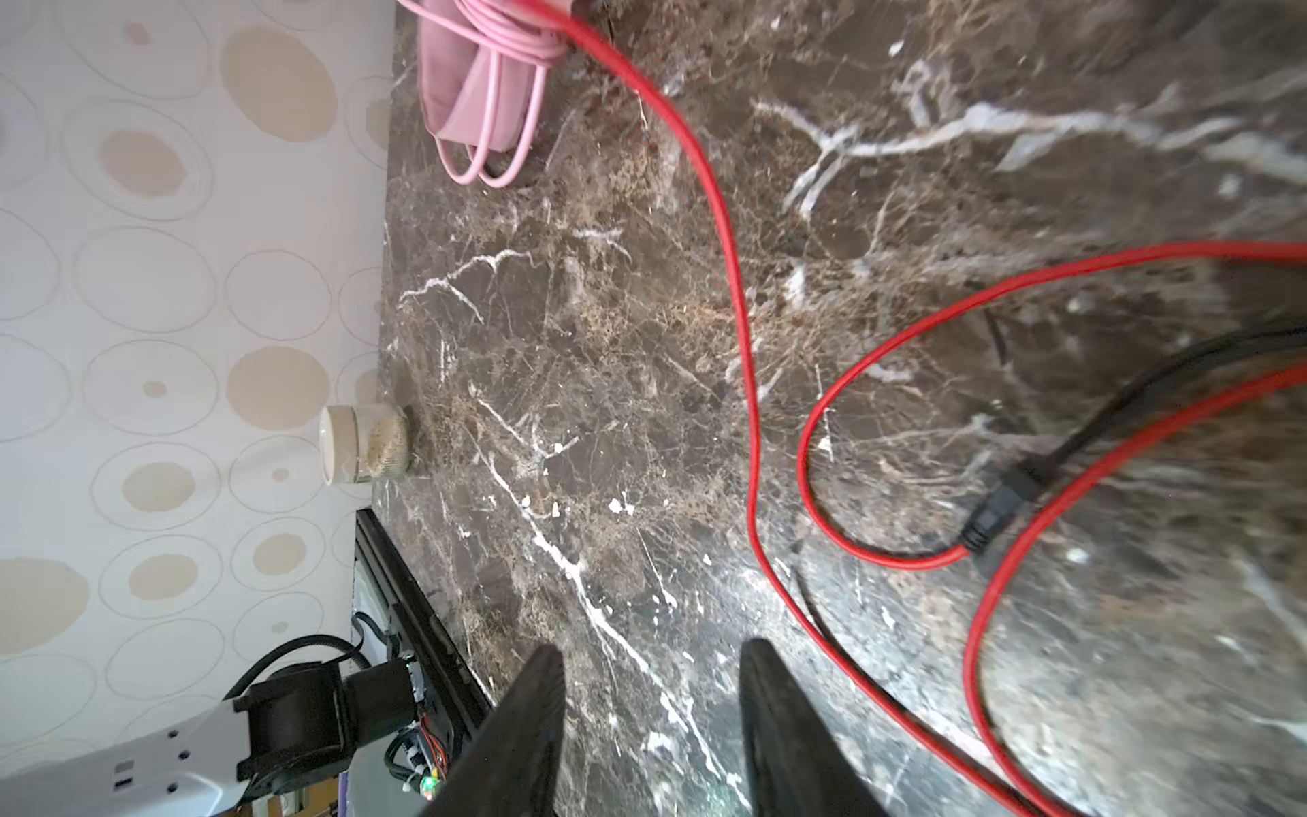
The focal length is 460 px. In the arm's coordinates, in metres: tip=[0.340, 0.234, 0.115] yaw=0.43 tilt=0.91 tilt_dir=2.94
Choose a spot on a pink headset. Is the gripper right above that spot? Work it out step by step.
Pink headset: at (487, 55)
Spot straight below the gripper: (849, 557)
Error right in the picture ≈ -0.170 m
Error up in the picture ≈ 0.232 m
Picture right, in the arm's axes = (cos(yaw), sin(yaw)) = (cos(0.43), sin(0.43)) = (0.909, 0.417)
Picture up, in the arm's axes = (-sin(yaw), cos(yaw)) = (-0.417, 0.909)
Move = error right × picture right + error up × picture up = -0.170 × (0.909, 0.417) + 0.232 × (-0.417, 0.909) = (-0.251, 0.140) m
Target = tip + move = (0.340, 0.234) + (-0.251, 0.140) = (0.089, 0.374) m
Distance to move = √((-0.251)² + 0.140²) = 0.287 m
Lined up (within 0.02 m)? 0.287 ≥ 0.02, so no
